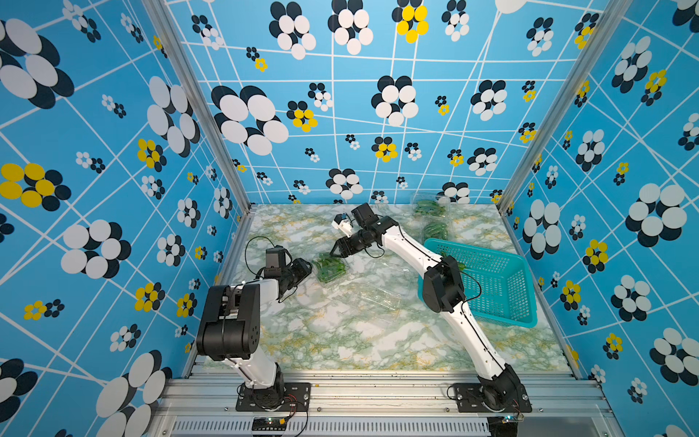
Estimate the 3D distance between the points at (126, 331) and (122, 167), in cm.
38.9
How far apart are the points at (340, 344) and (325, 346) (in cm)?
4.8
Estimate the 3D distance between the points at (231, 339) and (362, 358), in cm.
47.3
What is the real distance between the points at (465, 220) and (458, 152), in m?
0.296
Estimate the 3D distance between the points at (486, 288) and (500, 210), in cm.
45.2
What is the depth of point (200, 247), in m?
0.932
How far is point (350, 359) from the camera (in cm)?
82.2
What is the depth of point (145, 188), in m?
0.689
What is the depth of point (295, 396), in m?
0.748
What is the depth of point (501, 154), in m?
1.060
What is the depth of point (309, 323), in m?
0.893
